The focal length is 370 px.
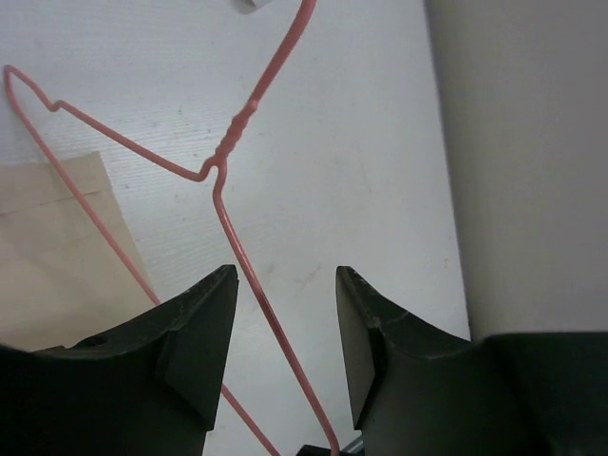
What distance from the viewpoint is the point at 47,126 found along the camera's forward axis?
285mm

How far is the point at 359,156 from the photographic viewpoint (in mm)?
478

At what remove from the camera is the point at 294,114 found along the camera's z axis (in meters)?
0.418

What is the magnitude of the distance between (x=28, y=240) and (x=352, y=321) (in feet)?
0.850

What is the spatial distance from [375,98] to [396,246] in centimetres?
20.3

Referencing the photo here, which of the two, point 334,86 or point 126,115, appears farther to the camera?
point 334,86

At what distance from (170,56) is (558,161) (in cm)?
50.2

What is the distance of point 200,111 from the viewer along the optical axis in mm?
356

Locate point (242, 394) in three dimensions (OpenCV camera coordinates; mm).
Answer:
(-67, 168, 386)

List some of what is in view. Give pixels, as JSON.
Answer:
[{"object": "hanger", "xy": [233, 237]}]

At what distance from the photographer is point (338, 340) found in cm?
46.1

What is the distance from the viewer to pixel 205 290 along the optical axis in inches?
4.43

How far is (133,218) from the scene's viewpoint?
32.2 cm

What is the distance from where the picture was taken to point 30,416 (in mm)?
41

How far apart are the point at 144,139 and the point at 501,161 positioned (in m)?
0.501

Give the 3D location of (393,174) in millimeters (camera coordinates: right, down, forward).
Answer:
(121, -82, 516)

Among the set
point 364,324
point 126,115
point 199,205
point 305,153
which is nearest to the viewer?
point 364,324

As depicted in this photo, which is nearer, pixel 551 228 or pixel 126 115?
pixel 126 115
